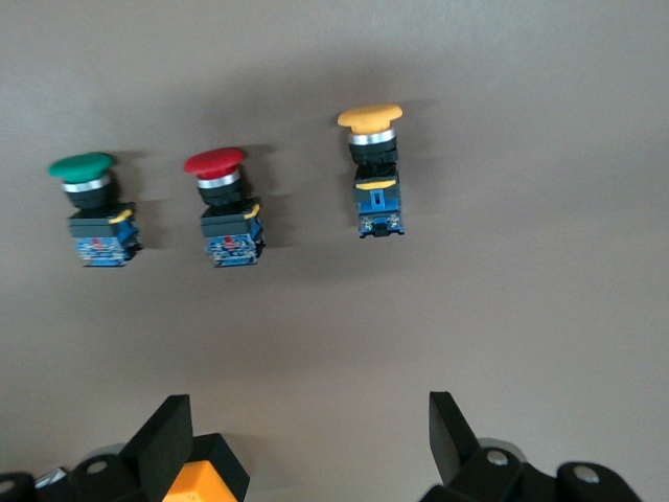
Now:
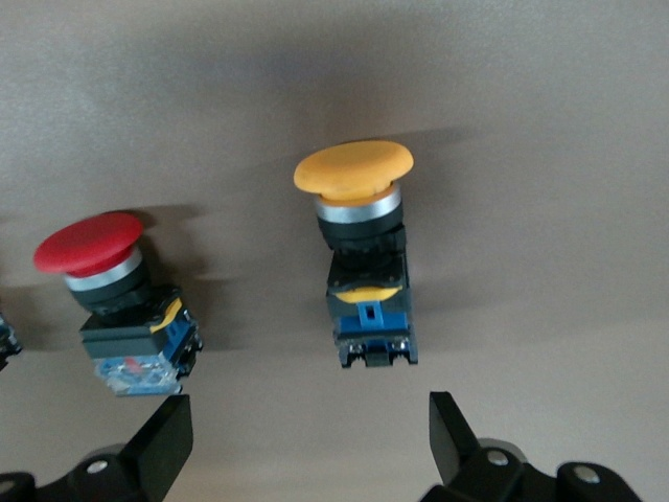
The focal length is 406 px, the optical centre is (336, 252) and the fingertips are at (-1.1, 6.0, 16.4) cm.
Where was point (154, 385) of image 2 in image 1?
[240, 257]
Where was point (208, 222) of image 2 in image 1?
[280, 156]
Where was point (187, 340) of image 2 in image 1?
[259, 235]
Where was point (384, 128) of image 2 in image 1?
[385, 98]
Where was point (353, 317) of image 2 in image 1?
[367, 202]
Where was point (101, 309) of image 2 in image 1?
[217, 201]
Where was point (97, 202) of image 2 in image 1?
[214, 142]
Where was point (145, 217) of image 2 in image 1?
[242, 151]
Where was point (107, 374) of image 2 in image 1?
[211, 250]
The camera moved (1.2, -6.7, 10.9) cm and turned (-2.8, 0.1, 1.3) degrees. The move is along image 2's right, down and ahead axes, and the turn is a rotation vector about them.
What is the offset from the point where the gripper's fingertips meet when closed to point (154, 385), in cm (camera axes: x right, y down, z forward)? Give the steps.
Same point in image 1: (240, 257)
Lens distortion: small
With the camera's turn undone = (240, 257) rotated by (2.8, -0.1, -1.3) degrees = (239, 239)
Disparity in y = 239 - 385 = -146 px
Pixels from centre = 239 - 252 = -13 px
Depth = (focal length * move down - pixels from centre * move ahead) / disparity = (406 * (-6.7) - (-13) * 10.9) / (-146) = (-2720.2 - (-141.7)) / (-146) = -2578.5 / (-146) = 17.7 cm
Right of the camera = (x - centre x) * depth / focal length = (154 - 336) * 17.7 / 406 = -7.9 cm
Down from the camera = (y - centre y) * depth / focal length = (385 - 252) * 17.7 / 406 = 5.8 cm
Offset = (right, down, depth) - fingertips = (-7.9, 5.8, 17.7) - (-1.1, 6.0, 16.4) = (-6.8, -0.2, 1.3) cm
Between the fingers? no
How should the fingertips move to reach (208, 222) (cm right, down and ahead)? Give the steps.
Same point in image 1: (280, 156)
Lens distortion: small
With the camera's turn undone = (280, 156) rotated by (2.8, -0.1, -1.3) degrees = (276, 136)
Disparity in y = 136 - 222 = -86 px
Pixels from centre = 136 - 252 = -116 px
Depth = (focal length * move down - pixels from centre * move ahead) / disparity = (406 * (-6.7) - (-116) * 10.9) / (-86) = (-2720.2 - (-1264.4)) / (-86) = -1455.8 / (-86) = 16.9 cm
Right of the camera = (x - centre x) * depth / focal length = (208 - 336) * 16.9 / 406 = -5.3 cm
Down from the camera = (y - centre y) * depth / focal length = (222 - 252) * 16.9 / 406 = -1.2 cm
Offset = (right, down, depth) - fingertips = (-5.3, -1.2, 16.9) - (-1.1, 6.0, 16.4) = (-4.2, -7.2, 0.5) cm
Between the fingers? no
